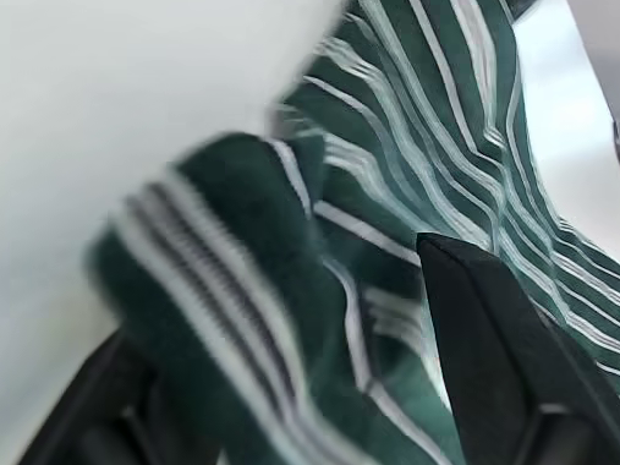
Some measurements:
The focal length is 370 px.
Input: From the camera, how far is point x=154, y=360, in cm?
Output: 6.1 centimeters
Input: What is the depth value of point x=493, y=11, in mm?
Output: 162 millimeters
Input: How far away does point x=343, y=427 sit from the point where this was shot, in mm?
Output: 81 millimeters
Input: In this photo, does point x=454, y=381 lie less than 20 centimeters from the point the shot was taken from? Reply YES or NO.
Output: YES
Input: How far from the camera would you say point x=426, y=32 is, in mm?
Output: 146 millimeters
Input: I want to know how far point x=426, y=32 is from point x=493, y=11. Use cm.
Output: 4.3 centimeters
